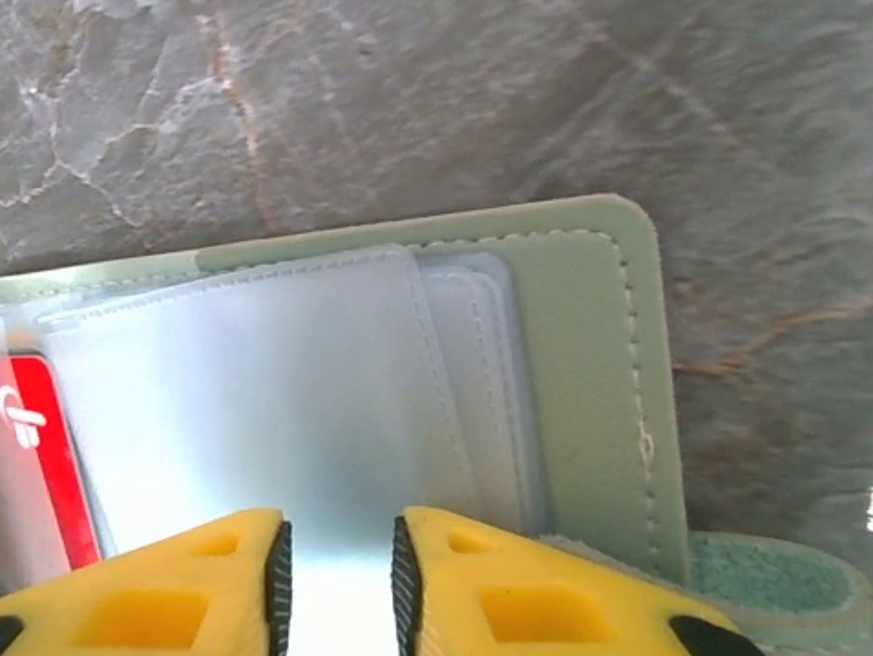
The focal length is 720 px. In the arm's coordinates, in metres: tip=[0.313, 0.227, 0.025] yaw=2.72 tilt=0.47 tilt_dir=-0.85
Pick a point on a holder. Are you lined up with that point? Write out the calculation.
Holder: at (599, 368)
Where the gripper would land: (352, 527)
Offset right in the image ≈ 0.029 m
Offset up in the image ≈ 0.026 m
Image right, in the arm's axes = (cos(yaw), sin(yaw)) = (cos(2.72), sin(2.72)) = (-0.912, 0.409)
Image up, in the arm's axes = (-sin(yaw), cos(yaw)) = (-0.409, -0.912)
Move = offset right * image right + offset up * image up = 0.029 * (-0.912, 0.409) + 0.026 * (-0.409, -0.912) = (-0.037, -0.012) m
New position = tip + move = (0.313, 0.227) + (-0.037, -0.012) = (0.276, 0.215) m
Distance to move = sqrt((-0.037)^2 + (-0.012)^2) = 0.039 m
Lined up (within 0.02 m)? 0.039 >= 0.02, so no
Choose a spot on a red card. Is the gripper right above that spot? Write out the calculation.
Red card: at (52, 450)
Where the gripper would land: (352, 527)
Offset right in the image ≈ -0.051 m
Offset up in the image ≈ 0.000 m
Image right, in the arm's axes = (cos(yaw), sin(yaw)) = (cos(2.72), sin(2.72)) = (-0.912, 0.409)
Image up, in the arm's axes = (-sin(yaw), cos(yaw)) = (-0.409, -0.912)
Move = offset right * image right + offset up * image up = -0.051 * (-0.912, 0.409) + 0.000 * (-0.409, -0.912) = (0.047, -0.021) m
New position = tip + move = (0.313, 0.227) + (0.047, -0.021) = (0.360, 0.206) m
Distance to move = sqrt(0.047^2 + (-0.021)^2) = 0.051 m
Lined up (within 0.02 m)? 0.051 >= 0.02, so no
